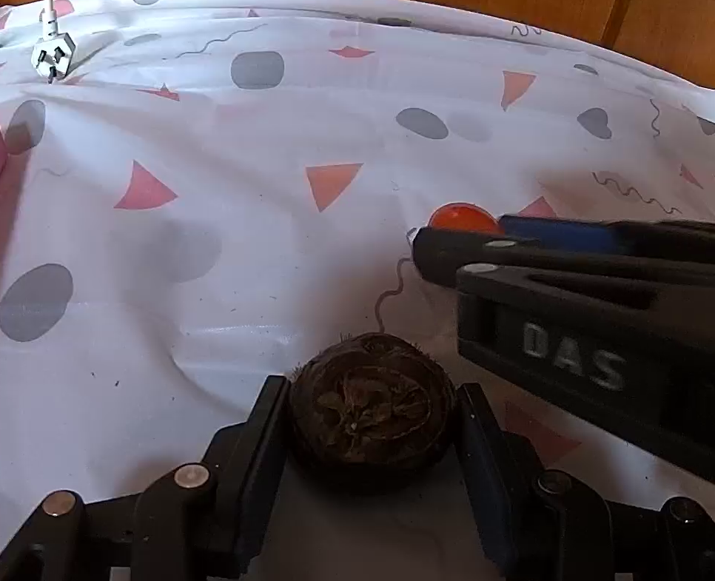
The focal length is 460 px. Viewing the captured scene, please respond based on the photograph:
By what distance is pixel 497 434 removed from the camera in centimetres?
9.3

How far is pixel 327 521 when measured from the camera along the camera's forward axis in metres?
0.099

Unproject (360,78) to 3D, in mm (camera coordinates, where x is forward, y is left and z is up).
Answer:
(247, -1, 124)

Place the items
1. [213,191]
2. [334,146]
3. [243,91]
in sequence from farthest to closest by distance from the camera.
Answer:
[243,91], [334,146], [213,191]

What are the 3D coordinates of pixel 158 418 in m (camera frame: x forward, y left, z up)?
(0.108, 0.052, -0.034)

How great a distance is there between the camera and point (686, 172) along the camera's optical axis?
275 mm

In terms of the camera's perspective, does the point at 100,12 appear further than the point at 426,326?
Yes

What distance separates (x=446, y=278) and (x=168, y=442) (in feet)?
0.314

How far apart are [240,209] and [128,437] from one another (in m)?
0.095

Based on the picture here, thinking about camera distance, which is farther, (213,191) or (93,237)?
(213,191)

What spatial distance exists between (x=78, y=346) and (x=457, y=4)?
16.49 inches

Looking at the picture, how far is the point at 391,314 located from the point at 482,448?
0.065 m

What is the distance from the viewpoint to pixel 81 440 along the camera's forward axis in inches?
3.87

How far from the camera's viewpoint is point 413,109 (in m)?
0.250

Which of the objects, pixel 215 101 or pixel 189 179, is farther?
pixel 215 101

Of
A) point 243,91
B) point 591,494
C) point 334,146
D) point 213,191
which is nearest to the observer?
point 591,494

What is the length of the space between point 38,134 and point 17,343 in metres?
0.123

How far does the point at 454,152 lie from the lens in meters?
0.225

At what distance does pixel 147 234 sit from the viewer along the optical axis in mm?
150

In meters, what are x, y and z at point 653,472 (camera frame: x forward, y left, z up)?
(0.116, -0.095, -0.060)

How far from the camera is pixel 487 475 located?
83 mm

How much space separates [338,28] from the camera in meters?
0.316

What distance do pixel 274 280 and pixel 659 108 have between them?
0.327 meters
